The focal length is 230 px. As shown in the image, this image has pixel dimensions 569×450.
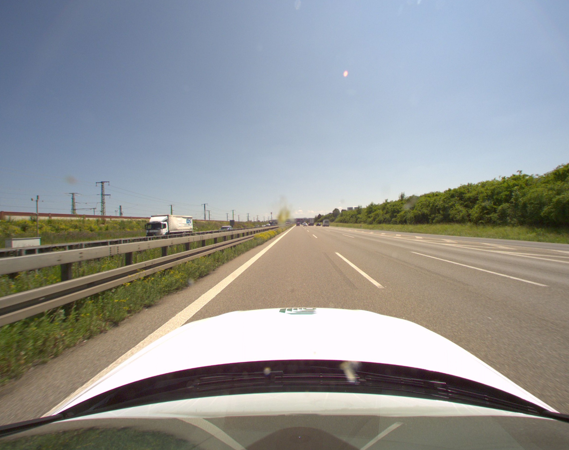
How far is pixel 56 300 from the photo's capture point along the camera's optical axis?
3.24 metres

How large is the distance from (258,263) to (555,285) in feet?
26.2

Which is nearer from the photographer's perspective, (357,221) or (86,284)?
(86,284)

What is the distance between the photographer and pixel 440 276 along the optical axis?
19.4 feet

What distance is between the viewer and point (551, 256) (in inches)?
334

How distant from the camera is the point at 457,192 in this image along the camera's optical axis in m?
32.6

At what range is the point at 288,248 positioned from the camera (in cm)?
1355

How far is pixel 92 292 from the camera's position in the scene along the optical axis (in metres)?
3.76

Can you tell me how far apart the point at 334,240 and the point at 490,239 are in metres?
11.9

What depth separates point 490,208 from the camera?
25.4m

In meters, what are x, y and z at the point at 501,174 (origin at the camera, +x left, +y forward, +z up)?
(-30.32, 30.05, 6.87)

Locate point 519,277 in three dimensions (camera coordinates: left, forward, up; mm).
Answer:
(-6066, 5577, -1334)

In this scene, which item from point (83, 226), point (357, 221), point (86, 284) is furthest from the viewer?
point (357, 221)

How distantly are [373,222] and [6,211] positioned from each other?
6315 cm

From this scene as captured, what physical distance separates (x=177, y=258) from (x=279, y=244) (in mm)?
10033

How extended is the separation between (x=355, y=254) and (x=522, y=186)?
1053 inches

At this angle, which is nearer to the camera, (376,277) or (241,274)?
(376,277)

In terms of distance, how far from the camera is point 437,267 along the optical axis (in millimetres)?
7085

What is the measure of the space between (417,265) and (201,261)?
22.8ft

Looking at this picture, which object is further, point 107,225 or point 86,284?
point 107,225

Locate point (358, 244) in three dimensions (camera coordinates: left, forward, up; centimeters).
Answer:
(-490, 1477, -127)

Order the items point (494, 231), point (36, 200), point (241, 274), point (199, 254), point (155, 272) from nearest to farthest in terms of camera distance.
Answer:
point (155, 272)
point (241, 274)
point (199, 254)
point (494, 231)
point (36, 200)

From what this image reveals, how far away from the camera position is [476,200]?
29.7 metres
